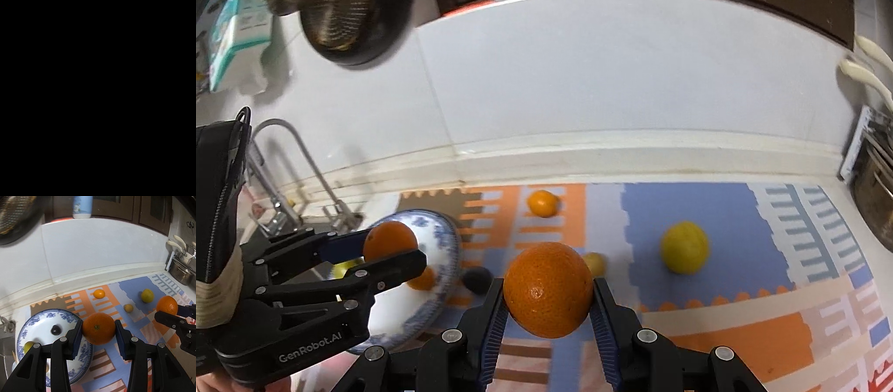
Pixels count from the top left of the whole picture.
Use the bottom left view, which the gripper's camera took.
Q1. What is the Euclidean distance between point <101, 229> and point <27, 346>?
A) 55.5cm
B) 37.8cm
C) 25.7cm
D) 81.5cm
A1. B)

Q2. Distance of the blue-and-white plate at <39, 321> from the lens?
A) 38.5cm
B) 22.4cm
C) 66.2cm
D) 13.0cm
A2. B)

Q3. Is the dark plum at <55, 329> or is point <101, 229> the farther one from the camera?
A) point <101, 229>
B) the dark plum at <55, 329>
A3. A)

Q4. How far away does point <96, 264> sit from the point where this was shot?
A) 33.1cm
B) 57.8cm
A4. A)

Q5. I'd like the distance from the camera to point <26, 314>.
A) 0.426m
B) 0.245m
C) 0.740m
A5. B)

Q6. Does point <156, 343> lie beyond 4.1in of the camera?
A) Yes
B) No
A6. A)

